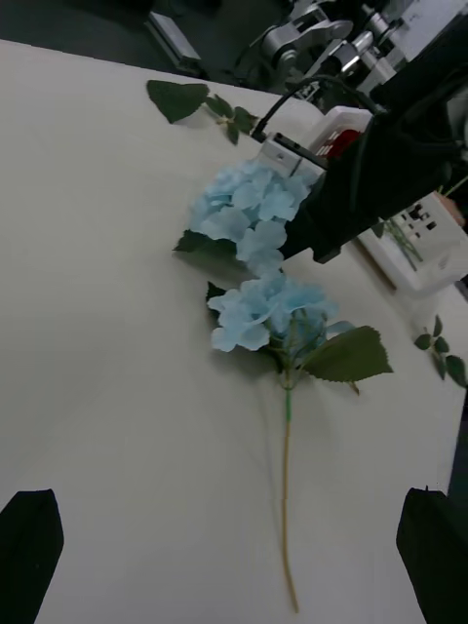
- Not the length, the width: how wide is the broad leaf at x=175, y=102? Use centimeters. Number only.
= 6.7
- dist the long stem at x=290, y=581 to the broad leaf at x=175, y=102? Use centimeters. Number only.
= 57.5
